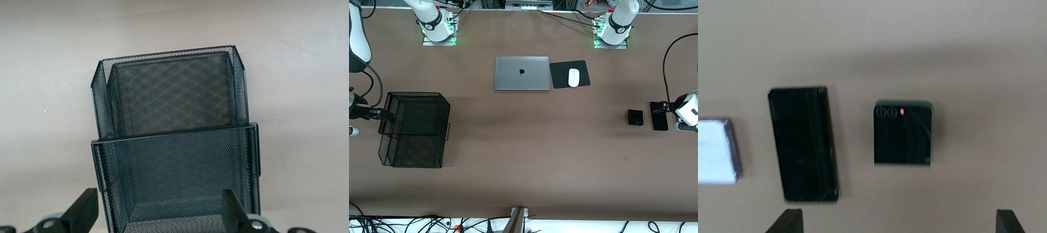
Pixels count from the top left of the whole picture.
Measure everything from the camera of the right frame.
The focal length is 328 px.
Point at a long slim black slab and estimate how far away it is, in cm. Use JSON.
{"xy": [803, 143], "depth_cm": 41.2}
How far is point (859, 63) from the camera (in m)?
0.393
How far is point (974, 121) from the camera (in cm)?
41.2
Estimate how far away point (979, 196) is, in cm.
44.3
